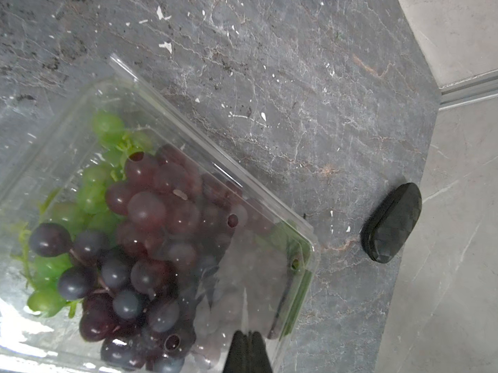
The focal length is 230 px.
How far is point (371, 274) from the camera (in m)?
0.40
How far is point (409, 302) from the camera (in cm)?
46.7
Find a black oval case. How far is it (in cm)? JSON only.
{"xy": [391, 223], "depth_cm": 37.1}
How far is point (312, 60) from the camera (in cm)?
29.9
